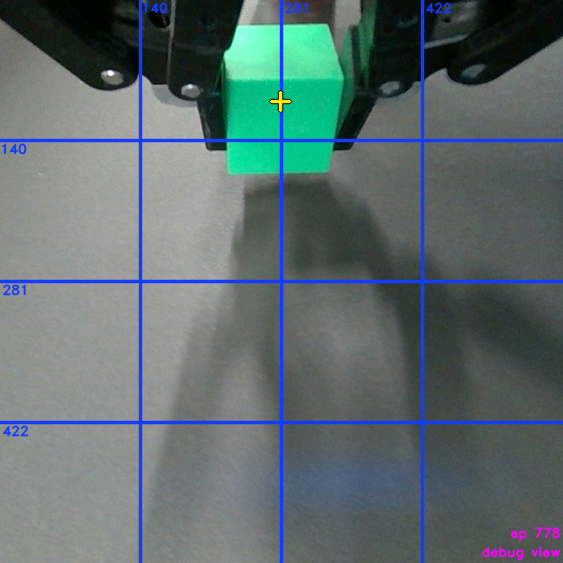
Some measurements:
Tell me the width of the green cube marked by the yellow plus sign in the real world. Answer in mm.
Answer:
34
